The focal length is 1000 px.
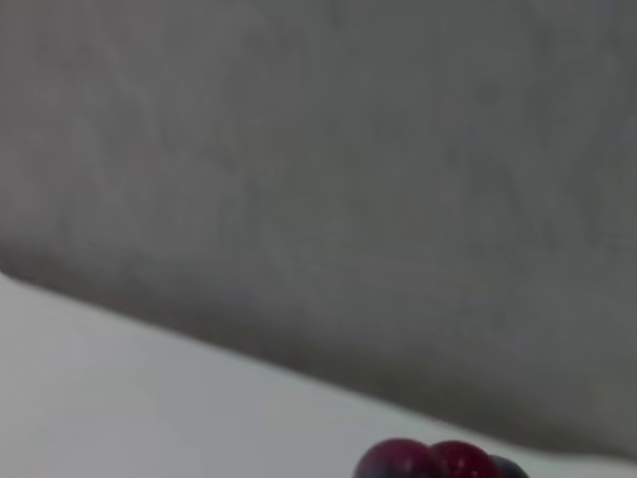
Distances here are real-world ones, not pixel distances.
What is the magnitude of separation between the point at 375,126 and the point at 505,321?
0.12 meters

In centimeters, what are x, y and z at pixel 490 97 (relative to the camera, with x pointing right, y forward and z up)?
(8.6, 50.6, 7.1)

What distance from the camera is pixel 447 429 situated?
20.73 inches

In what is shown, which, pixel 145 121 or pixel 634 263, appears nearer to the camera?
pixel 634 263

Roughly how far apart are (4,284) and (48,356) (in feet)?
0.32

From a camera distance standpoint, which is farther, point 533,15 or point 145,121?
point 145,121

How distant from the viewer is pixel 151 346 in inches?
21.96

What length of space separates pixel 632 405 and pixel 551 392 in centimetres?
4.0

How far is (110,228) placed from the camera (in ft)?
1.99

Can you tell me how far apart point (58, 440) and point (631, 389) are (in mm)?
283

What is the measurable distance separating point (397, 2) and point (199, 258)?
7.46 inches

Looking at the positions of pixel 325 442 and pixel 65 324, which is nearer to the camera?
pixel 325 442

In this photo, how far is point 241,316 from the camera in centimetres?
58.9

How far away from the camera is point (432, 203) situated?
531mm

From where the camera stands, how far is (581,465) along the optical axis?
0.52 metres

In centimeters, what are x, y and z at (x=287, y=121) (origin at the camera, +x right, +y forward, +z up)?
(-1.7, 54.5, 6.4)

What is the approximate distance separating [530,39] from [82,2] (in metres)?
0.25

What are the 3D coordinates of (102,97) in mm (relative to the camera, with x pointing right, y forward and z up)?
(-127, 582, 83)

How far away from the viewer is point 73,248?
618mm

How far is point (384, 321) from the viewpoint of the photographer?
21.99 inches

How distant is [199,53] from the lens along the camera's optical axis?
0.55 m
